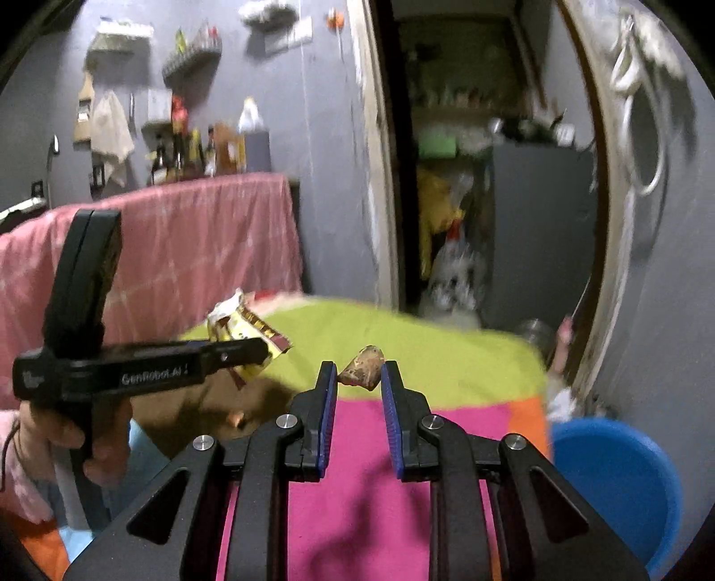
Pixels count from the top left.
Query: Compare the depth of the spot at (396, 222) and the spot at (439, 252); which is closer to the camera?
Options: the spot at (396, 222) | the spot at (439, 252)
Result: the spot at (396, 222)
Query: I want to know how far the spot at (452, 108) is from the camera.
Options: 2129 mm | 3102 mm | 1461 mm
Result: 1461 mm
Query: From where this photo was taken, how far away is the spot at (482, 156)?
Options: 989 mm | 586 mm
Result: 989 mm
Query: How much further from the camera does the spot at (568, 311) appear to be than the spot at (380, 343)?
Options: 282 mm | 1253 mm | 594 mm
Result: 594 mm
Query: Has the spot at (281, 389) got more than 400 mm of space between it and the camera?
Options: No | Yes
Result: No
